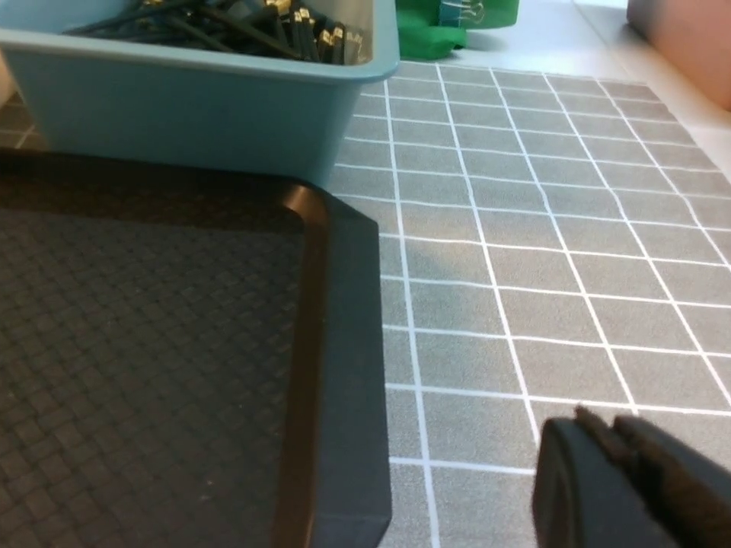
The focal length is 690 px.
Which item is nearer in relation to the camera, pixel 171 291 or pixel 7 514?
pixel 7 514

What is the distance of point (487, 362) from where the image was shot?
353 mm

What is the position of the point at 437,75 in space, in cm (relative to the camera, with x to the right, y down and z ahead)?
(6.7, -18.4, 64.9)

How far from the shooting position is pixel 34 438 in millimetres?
271

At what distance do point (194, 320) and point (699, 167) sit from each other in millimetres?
444

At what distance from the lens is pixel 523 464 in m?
0.305

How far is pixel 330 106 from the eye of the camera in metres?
0.393

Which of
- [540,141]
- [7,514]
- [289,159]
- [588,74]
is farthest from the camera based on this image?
[588,74]

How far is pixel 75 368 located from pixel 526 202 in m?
0.317

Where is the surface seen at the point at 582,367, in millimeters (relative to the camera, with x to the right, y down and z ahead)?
(113, 48, 362)

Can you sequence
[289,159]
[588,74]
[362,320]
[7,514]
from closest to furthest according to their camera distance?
[7,514]
[362,320]
[289,159]
[588,74]

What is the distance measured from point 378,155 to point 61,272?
24.4 centimetres

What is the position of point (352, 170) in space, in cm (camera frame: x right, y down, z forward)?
(-0.9, -7.2, 48.4)

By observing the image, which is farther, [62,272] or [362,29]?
[362,29]

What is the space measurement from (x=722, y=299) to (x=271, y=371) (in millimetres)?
285

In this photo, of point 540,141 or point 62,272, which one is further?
point 540,141

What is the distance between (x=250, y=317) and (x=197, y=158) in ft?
0.419

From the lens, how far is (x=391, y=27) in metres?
0.453

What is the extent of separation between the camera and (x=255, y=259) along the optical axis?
38.3 centimetres

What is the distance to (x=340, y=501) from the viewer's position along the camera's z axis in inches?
9.32

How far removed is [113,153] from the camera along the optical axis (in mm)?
419

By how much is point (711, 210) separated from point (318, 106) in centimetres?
31.3

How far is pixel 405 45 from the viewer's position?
682 millimetres
